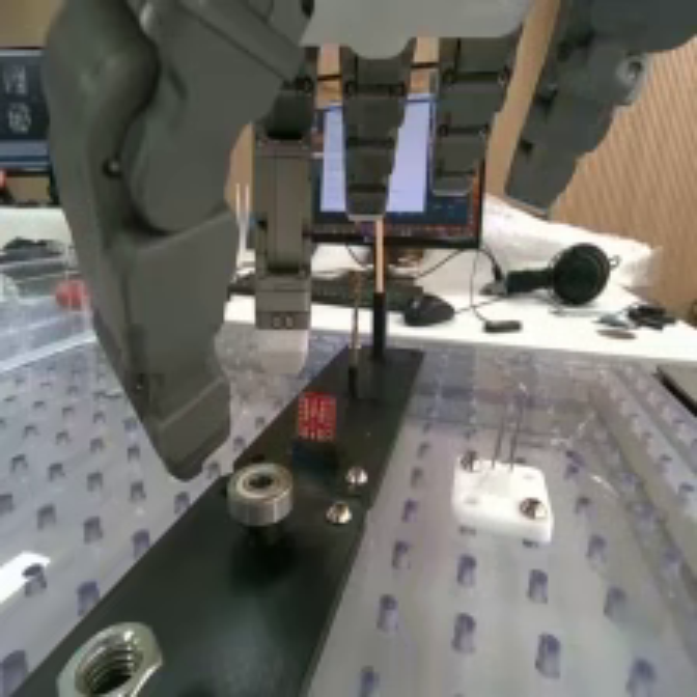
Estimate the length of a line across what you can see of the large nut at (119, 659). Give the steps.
True span ≈ 1.9 cm
Opposite edges: (70, 659), (163, 659)
Apparent span = 163 − 70 = 93 px
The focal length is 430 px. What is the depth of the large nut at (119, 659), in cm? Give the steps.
Depth = focal length × true span / apparent span = 430 × 1.9 / 93 = 8.8 cm
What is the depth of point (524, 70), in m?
2.294
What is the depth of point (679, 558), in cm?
15.8
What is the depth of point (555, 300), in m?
0.913
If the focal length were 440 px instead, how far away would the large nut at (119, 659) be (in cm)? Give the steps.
Depth = focal length × true span / apparent span = 440 × 1.9 / 93 = 9.0 cm
